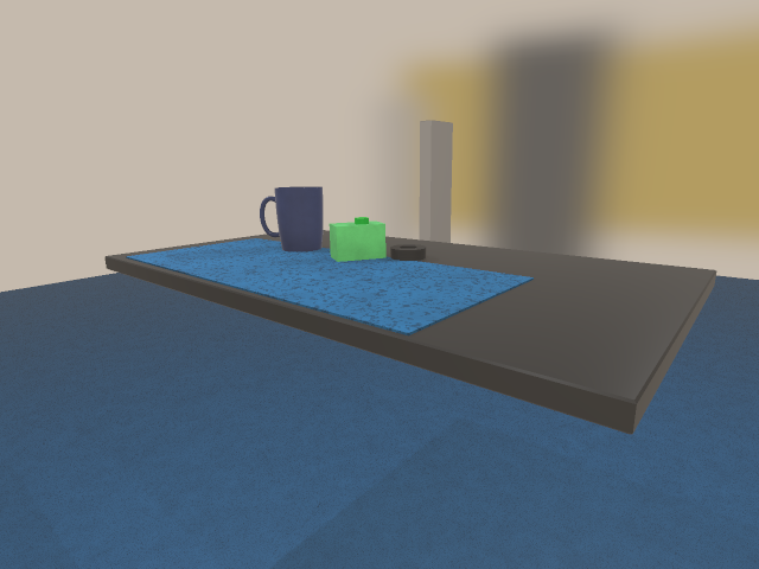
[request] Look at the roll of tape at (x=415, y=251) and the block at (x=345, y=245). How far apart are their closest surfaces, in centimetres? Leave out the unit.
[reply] 0.8
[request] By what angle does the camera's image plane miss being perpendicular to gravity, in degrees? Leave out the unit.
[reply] 76
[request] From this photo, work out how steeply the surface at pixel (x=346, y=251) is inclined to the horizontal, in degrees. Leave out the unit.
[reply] 90
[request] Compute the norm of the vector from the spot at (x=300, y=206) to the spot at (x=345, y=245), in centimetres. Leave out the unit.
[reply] 14.6
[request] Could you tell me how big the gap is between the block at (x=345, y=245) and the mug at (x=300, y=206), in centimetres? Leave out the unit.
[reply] 7.4
